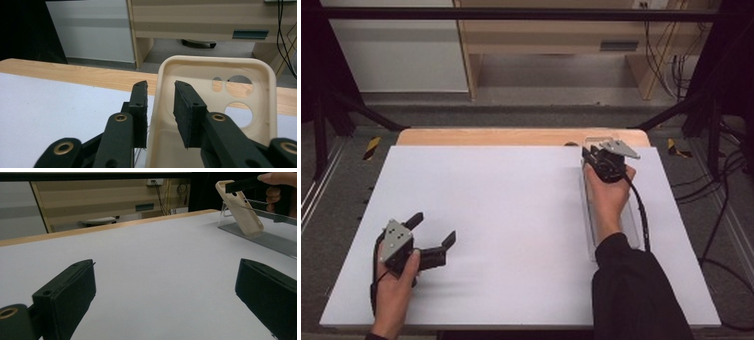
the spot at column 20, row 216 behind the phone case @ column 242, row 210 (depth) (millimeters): 706
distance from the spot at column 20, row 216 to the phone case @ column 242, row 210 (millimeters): 1380
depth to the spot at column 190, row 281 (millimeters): 234
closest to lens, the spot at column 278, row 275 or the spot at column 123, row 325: spot at column 278, row 275
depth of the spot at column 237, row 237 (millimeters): 385
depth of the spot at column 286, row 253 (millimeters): 313
